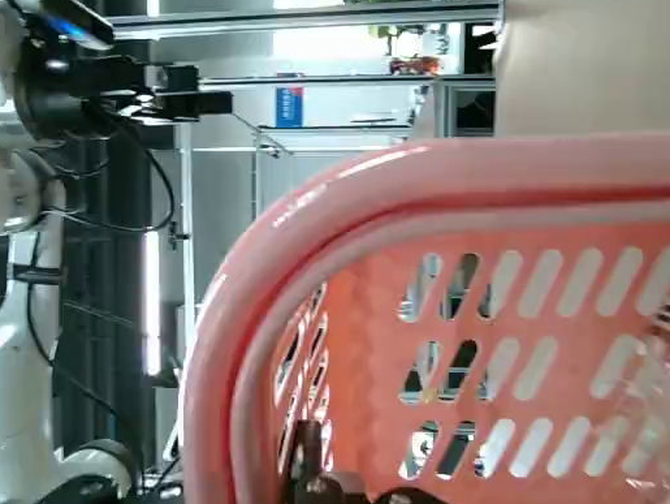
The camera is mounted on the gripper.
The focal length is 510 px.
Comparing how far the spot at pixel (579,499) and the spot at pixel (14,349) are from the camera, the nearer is the spot at pixel (579,499).
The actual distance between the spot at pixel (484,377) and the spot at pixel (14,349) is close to 51.4 cm.
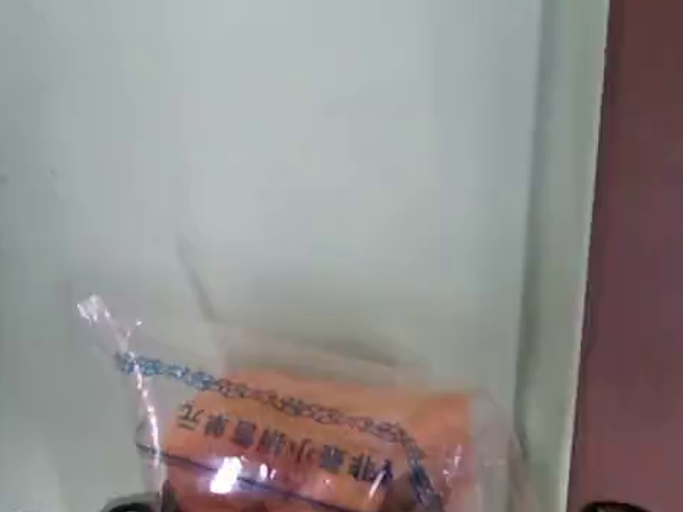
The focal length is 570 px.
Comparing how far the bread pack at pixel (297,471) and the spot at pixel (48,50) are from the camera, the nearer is the bread pack at pixel (297,471).
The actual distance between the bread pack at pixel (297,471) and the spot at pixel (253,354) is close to 5.6 cm.
